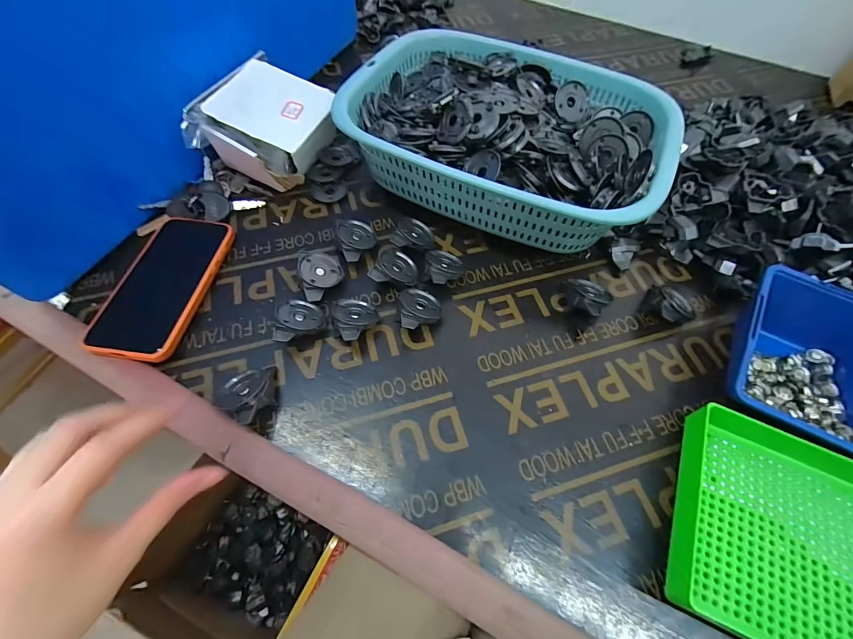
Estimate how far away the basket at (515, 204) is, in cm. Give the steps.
Edges: (339, 89), (672, 187)
Real size: about 39.8 cm
Size in the image = sqrt((672 - 339)^2 + (187 - 89)^2) = 347 px
Focal length: about 370 px
Distance = focal length * real size / size in the image = 370 * 39.8 / 347 = 42.4 cm
